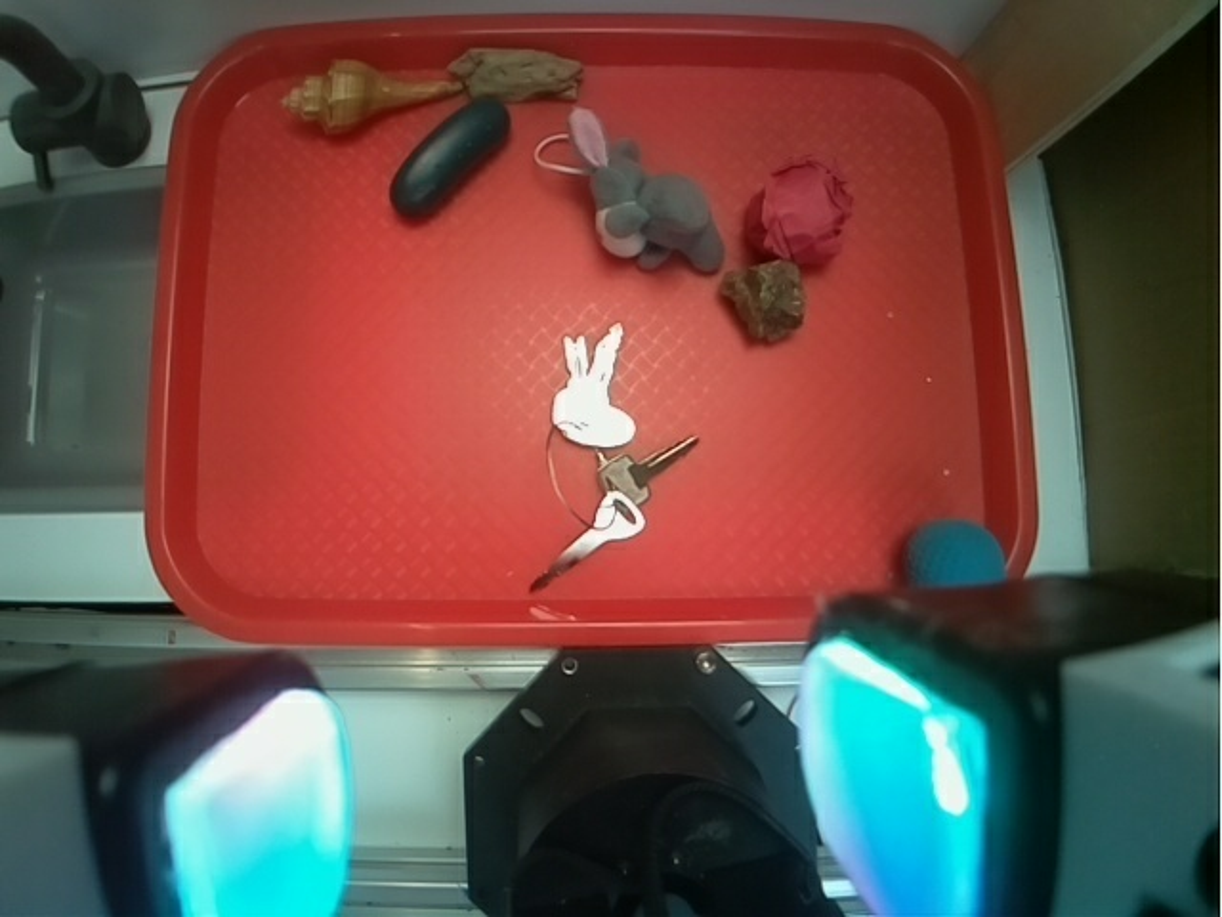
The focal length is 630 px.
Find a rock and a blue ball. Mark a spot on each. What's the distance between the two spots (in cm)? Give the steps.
Rock: pixel (764, 298), depth ≈ 27.7 cm
Blue ball: pixel (949, 554), depth ≈ 27.6 cm
Gap in the image plane ≈ 14.1 cm
Depth gap = 27.7 - 27.6 = 0.1 cm
Total distance = √(gap in the image plane² + depth gap²) = √(14.1² + 0.1²) = 14.1 cm
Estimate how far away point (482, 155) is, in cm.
30.2
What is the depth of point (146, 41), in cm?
29.7
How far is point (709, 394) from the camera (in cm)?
30.0
